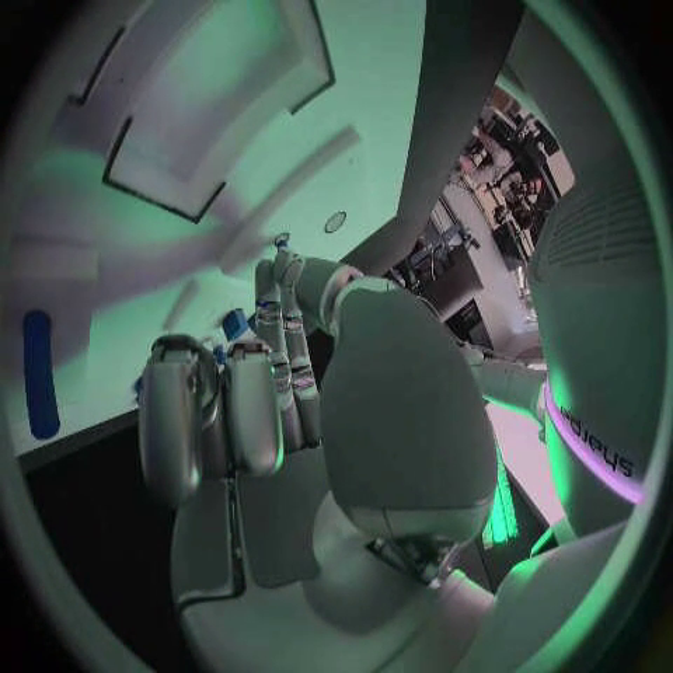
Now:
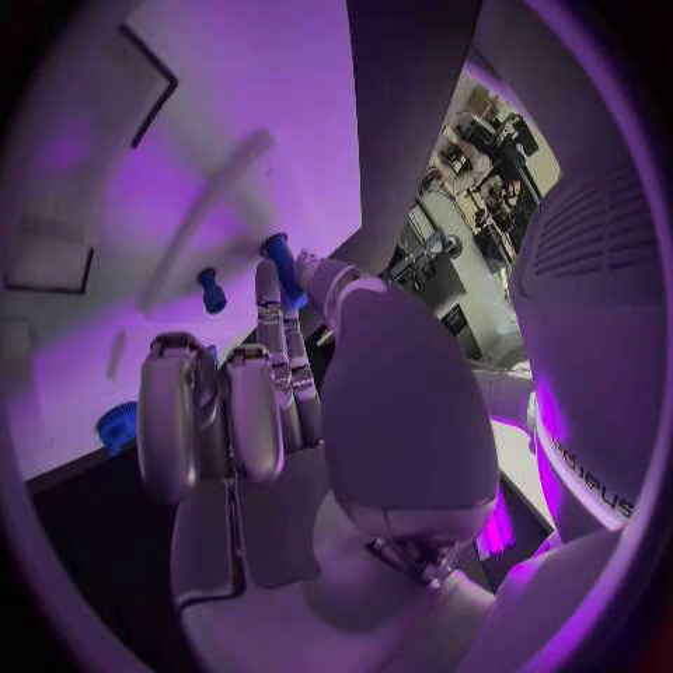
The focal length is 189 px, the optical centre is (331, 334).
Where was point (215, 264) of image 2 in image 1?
[291, 228]
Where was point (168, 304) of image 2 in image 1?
[242, 260]
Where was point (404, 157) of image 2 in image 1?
[440, 156]
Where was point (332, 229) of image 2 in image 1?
[377, 212]
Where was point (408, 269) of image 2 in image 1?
[426, 260]
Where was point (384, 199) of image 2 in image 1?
[419, 191]
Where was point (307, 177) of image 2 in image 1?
[371, 166]
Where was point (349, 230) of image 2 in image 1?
[388, 215]
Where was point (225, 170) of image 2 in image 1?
[322, 150]
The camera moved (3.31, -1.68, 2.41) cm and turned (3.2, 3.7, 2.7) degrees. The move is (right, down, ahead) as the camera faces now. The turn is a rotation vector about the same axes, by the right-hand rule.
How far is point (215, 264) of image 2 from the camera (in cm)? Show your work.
In image 1: (291, 228)
Lens distortion: too large to triangulate
Depth by eye ≈ 10.1 cm
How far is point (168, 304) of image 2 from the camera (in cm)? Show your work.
In image 1: (242, 260)
Lens distortion: too large to triangulate
Depth by eye ≈ 9.5 cm
